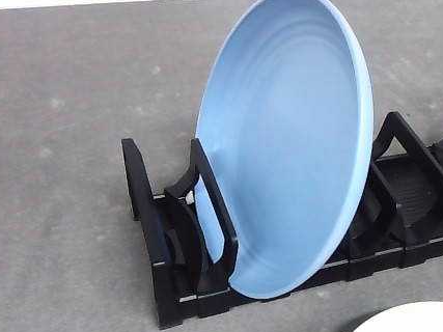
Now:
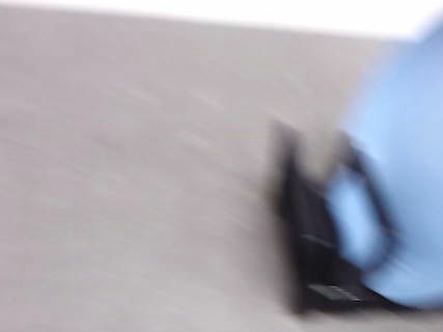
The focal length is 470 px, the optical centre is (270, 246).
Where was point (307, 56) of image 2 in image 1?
[156, 31]
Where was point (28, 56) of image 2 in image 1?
out of view
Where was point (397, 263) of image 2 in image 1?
[254, 254]
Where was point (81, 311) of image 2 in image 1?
out of view
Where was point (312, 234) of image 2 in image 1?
[152, 257]
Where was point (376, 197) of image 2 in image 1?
[217, 200]
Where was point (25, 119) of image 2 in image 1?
out of view
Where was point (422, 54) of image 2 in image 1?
[243, 42]
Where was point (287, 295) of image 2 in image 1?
[155, 305]
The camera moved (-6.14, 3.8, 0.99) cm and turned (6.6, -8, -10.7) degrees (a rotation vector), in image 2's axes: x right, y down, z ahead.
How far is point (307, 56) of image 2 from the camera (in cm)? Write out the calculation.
Same point in image 1: (156, 31)
Lens distortion: small
Without the rotation = (156, 31) rotated by (-6.6, 8, 10.7) degrees = (261, 86)
Disparity in x = 261 − 307 = -46 px
Pixels from centre = 261 − 270 = -9 px
Depth = (focal length × move right − pixels from centre × move ahead) ÷ disparity = (470 × (-6.14) − (-9) × 0.99) ÷ (-46) = (-2885.8 − (-8.91)) ÷ (-46) = -2876.89 ÷ (-46) = 62.5 cm
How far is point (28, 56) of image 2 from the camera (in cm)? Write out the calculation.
Same point in image 1: out of view, so can't triangulate
Estimated depth ≈ 54.1 cm
